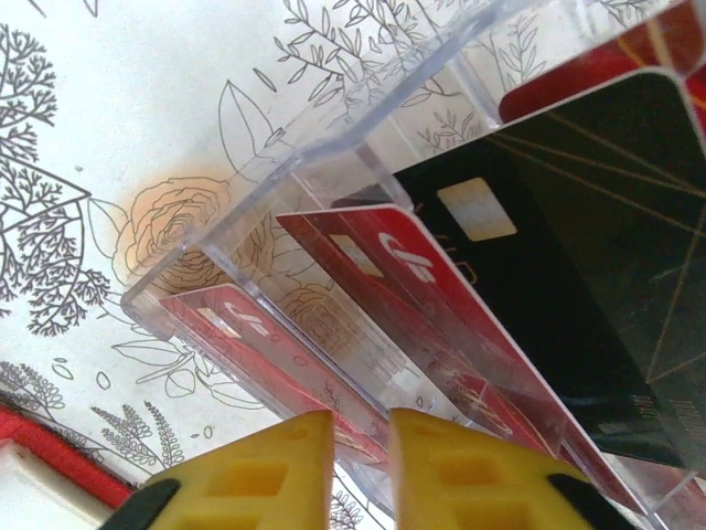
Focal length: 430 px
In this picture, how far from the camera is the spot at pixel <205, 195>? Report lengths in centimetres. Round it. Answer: 12 cm
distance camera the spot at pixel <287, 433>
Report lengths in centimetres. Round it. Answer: 8 cm
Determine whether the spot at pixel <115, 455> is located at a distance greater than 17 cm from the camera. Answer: no
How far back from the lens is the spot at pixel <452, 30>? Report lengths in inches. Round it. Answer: 5 in
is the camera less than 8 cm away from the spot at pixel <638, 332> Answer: yes
